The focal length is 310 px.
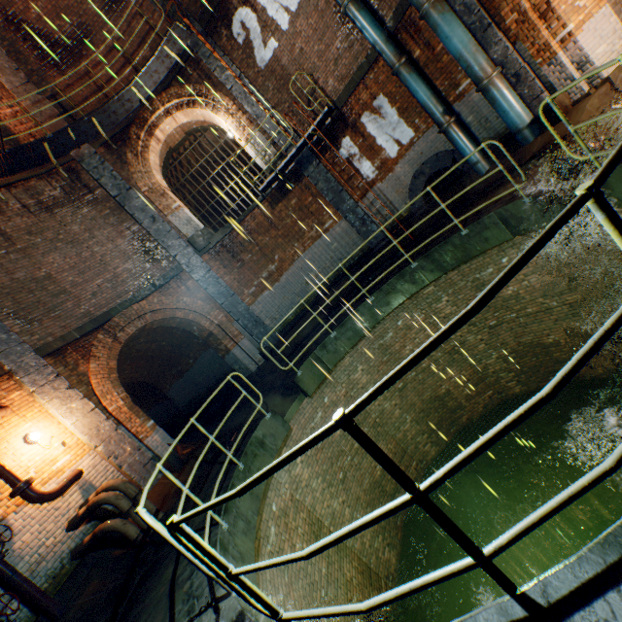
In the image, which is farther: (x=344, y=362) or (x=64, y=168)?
(x=64, y=168)

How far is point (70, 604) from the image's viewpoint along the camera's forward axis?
518 cm

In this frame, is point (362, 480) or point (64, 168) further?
point (64, 168)

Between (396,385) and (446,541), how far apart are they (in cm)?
464

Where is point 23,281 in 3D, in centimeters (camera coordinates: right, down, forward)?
(-785, -81, 850)

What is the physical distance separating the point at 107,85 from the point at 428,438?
15.8 m

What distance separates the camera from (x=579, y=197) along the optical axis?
4.25 feet

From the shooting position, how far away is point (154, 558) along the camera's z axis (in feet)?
17.3

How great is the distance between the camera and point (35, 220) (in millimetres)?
9391

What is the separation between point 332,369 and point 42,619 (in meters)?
7.04

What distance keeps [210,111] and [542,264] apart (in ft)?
37.3

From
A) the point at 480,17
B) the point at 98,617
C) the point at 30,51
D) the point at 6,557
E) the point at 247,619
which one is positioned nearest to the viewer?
the point at 247,619

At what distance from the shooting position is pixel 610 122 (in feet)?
18.5

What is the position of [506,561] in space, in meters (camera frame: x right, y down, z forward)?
(6.11, 7.80, 9.70)

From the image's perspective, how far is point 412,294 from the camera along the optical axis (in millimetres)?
8680

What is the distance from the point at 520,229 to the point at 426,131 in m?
4.88

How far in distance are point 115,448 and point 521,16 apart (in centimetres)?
1323

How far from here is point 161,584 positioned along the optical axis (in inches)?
169

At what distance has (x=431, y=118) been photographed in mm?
8641

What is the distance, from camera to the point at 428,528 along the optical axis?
879 cm

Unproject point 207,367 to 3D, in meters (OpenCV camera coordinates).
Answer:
(-4.79, 2.63, 14.40)

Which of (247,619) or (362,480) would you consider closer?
(247,619)

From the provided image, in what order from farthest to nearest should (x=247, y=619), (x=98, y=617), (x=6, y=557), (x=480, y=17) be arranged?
1. (x=480, y=17)
2. (x=6, y=557)
3. (x=98, y=617)
4. (x=247, y=619)
